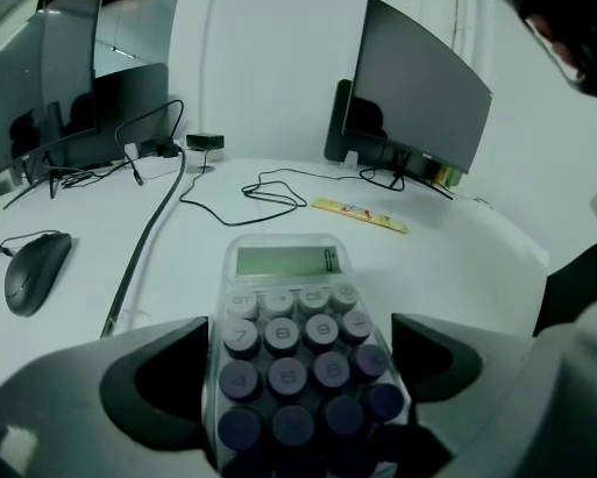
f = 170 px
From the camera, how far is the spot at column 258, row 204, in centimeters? About 25.1 cm.
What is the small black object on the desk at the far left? A computer mouse
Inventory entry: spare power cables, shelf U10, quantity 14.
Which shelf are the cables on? Shelf U10
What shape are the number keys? The number keys are round.
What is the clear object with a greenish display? It is a calculator.
